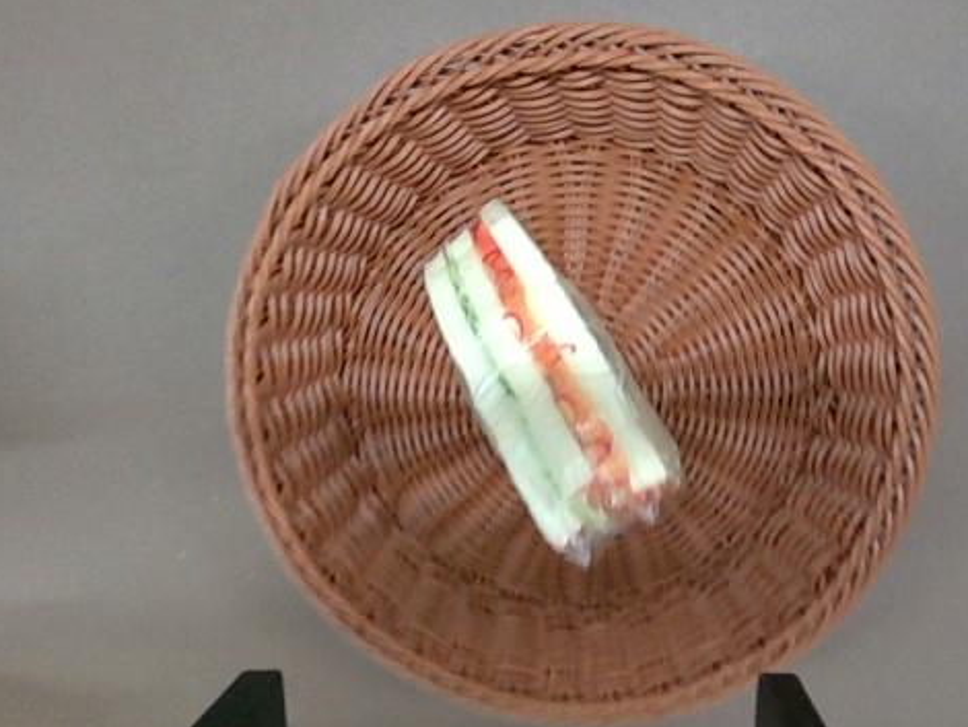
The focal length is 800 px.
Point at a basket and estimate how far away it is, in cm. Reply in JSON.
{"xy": [810, 540], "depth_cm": 36.0}
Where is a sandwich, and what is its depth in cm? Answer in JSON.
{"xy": [542, 408], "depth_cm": 27.5}
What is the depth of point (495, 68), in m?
0.295
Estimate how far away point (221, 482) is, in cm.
39.3
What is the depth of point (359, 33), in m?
0.347
